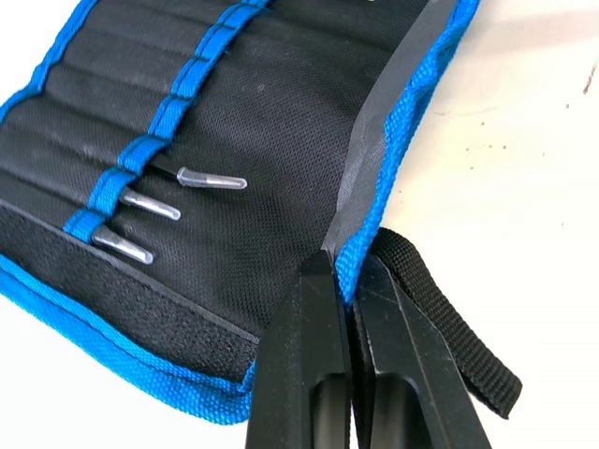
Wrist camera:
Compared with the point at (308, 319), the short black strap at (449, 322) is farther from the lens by 1.2 inches.
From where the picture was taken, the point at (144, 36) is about 6.3 inches away.
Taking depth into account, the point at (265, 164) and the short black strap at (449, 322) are 3.0 inches apart.
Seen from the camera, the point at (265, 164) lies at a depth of 5.1 inches.
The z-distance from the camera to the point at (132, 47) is 6.3 inches.
